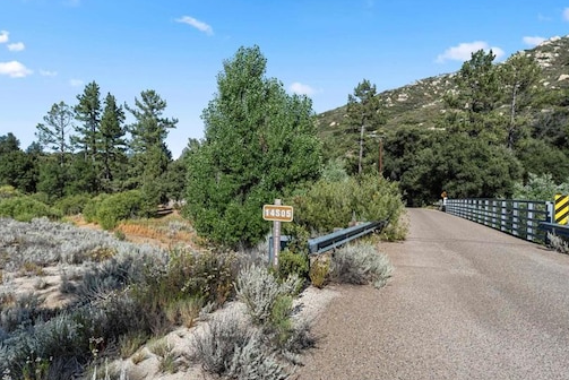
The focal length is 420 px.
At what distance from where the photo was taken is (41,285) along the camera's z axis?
367 inches

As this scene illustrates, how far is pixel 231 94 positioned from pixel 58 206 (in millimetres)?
32403

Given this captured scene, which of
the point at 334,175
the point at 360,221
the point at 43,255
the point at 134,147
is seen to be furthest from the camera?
the point at 134,147

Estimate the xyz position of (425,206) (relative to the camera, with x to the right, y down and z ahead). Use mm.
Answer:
(20718, 2415, 62007)

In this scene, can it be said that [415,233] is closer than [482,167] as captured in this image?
Yes

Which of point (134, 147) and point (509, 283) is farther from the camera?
point (134, 147)

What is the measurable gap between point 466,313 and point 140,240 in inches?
758

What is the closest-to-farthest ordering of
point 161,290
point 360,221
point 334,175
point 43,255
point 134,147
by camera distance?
point 161,290
point 43,255
point 360,221
point 334,175
point 134,147

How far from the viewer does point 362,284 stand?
777cm

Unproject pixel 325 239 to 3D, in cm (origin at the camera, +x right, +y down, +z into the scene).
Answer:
(82, 101, 855)

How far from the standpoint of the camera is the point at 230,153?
17.9 metres

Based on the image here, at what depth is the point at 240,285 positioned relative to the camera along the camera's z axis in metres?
6.05

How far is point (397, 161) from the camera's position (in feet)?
231

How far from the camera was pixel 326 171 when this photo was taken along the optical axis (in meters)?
33.1

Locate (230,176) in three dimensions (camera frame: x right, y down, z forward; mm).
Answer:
(-2358, -560, 17898)

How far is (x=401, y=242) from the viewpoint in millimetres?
14174

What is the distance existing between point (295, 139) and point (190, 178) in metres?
5.27

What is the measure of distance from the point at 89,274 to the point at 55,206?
3899 centimetres

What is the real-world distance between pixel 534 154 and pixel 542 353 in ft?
189

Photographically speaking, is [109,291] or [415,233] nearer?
[109,291]

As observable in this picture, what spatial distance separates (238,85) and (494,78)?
1888 inches

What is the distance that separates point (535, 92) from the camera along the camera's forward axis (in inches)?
2137

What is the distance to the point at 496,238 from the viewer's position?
1591 cm
